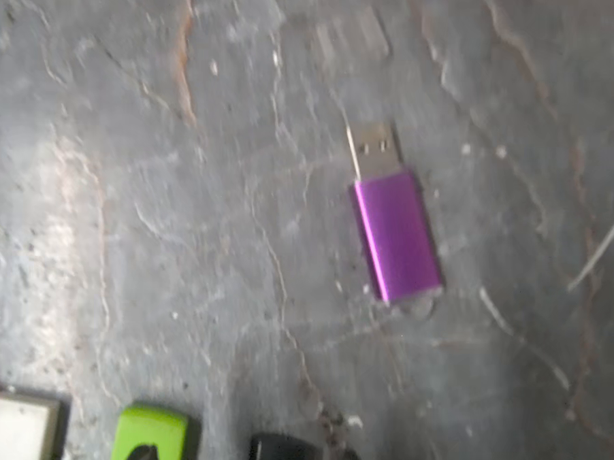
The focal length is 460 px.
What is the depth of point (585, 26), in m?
0.136
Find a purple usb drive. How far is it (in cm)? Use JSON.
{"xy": [389, 208], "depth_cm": 12.4}
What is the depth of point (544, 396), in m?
0.124
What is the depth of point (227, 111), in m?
0.138
